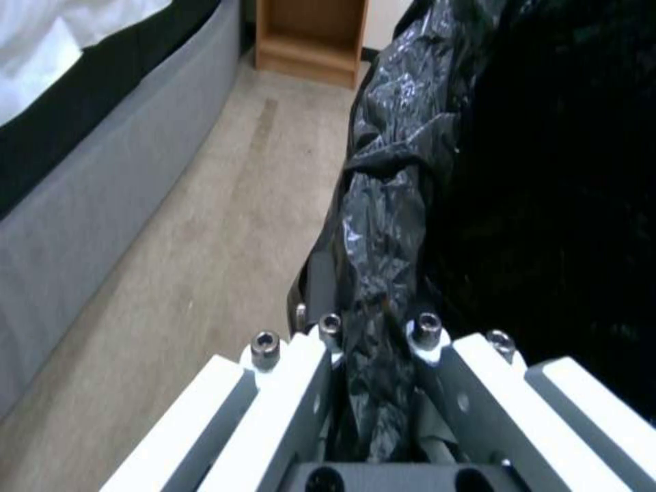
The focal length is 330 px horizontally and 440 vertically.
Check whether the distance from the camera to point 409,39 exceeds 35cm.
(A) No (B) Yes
A
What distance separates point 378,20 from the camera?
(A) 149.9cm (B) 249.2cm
A
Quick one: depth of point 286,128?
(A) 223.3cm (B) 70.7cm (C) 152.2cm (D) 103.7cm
D
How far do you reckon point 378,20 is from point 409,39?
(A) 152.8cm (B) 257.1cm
A
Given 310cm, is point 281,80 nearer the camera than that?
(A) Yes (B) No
A
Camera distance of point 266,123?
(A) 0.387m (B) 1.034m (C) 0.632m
B
